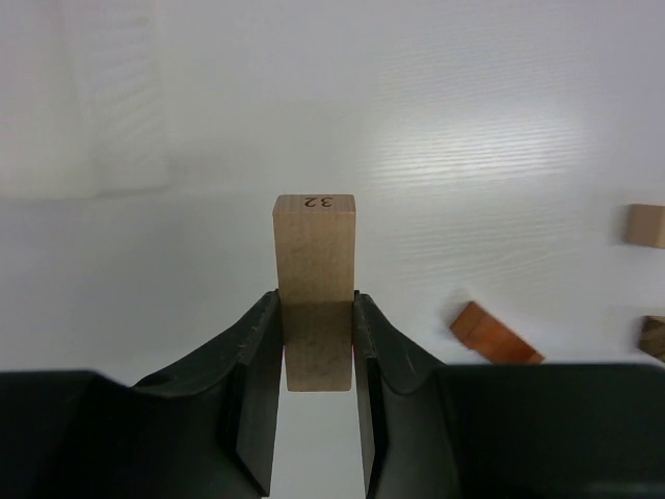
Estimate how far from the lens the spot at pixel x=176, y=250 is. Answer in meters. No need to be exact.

About 0.29 meters

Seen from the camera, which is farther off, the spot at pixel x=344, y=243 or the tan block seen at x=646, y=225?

The tan block seen at x=646, y=225

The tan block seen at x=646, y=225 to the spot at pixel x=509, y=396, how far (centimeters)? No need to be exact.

About 34 centimeters

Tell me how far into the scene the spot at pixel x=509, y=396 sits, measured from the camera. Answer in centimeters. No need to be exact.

About 3 centimeters

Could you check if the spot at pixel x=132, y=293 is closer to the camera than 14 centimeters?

No

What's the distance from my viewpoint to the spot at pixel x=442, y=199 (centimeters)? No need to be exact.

About 30 centimeters

